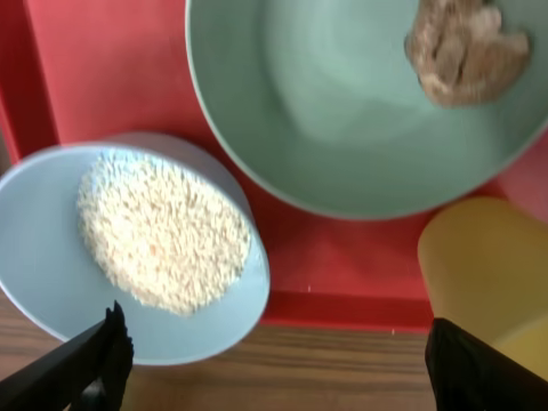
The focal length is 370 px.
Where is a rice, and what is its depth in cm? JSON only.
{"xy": [166, 233], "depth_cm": 18.2}
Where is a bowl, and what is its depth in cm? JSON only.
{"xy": [330, 127], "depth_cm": 16.7}
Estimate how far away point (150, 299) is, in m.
0.20
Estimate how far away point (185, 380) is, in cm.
27.3
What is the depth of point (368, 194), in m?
0.14
